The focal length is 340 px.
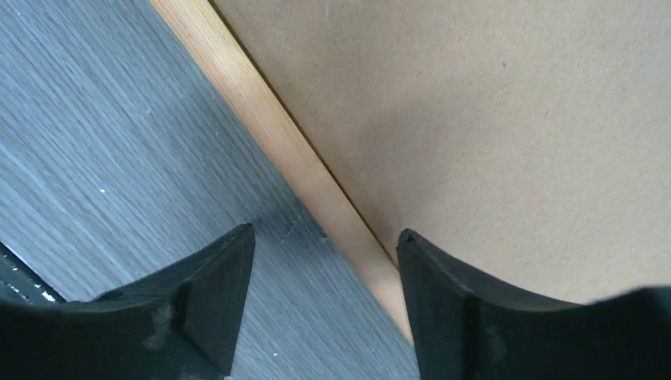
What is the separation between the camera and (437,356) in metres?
0.094

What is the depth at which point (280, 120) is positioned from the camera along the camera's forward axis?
0.445ft

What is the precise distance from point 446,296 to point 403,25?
100 millimetres

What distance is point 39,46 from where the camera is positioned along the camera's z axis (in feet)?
0.396

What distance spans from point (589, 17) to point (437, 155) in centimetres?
8.7

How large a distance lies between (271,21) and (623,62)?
0.160 m

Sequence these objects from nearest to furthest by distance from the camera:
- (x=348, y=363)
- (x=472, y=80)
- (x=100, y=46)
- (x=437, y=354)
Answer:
(x=437, y=354), (x=100, y=46), (x=472, y=80), (x=348, y=363)

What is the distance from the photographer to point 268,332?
17.6cm

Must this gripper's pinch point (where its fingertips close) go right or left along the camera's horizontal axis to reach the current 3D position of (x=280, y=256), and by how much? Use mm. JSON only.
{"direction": "left", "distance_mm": 21}

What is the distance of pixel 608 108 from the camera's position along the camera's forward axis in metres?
0.163

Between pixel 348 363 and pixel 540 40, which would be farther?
pixel 348 363

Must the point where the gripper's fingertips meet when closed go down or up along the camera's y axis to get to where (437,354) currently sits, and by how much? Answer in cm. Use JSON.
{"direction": "down", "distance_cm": 2.7}

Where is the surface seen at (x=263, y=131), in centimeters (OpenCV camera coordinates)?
(-2.7, -2.5, 13.6)

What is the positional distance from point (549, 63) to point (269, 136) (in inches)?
5.02

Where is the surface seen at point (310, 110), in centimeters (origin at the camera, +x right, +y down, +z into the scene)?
(-0.8, -3.3, 13.5)

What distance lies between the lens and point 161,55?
128 mm

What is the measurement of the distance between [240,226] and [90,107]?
73 millimetres

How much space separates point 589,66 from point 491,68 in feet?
0.165

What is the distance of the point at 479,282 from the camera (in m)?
0.086

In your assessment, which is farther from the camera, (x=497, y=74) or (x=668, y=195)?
(x=668, y=195)

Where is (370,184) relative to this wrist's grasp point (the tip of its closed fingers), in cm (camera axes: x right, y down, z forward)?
(2.0, -2.3, 0.3)

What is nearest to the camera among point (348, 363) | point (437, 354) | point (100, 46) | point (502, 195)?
point (437, 354)

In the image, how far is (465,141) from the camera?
155 millimetres

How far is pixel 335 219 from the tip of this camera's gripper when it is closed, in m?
0.011

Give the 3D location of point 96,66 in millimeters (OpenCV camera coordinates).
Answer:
(-87, -48, 125)

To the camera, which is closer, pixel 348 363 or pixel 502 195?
pixel 502 195

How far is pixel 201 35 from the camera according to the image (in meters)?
0.121
